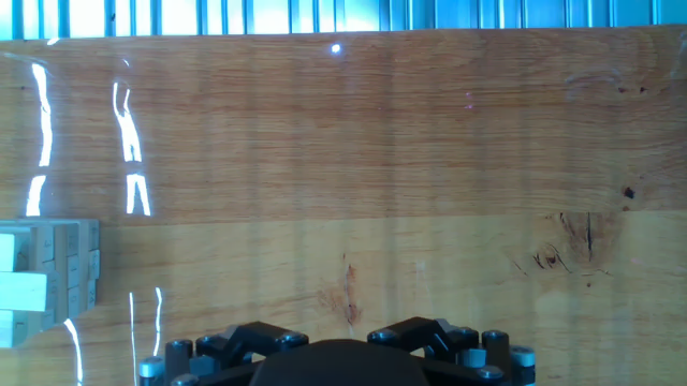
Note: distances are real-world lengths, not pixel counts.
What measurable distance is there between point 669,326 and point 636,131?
0.569 feet

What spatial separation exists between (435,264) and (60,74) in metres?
0.360

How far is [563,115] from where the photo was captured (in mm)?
424

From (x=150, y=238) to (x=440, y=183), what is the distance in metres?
0.254

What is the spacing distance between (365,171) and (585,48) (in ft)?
0.719

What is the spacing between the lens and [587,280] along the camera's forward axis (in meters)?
0.424

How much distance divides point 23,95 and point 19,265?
17.2cm

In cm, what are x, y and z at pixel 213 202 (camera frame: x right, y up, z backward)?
(-11.5, -1.2, -41.8)

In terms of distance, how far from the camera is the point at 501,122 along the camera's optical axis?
0.423 metres

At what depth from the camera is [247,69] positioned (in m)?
0.418

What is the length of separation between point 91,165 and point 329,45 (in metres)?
0.228

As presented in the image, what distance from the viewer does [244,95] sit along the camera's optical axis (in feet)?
1.373

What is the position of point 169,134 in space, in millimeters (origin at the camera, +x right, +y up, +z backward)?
(-152, 46, -417)

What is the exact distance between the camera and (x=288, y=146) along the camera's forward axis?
41.9cm

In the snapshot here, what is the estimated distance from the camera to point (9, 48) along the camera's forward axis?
415 millimetres

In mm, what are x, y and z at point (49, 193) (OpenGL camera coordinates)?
(-253, -4, -415)

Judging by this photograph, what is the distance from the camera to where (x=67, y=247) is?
1.215ft

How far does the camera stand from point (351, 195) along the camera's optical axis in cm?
42.0
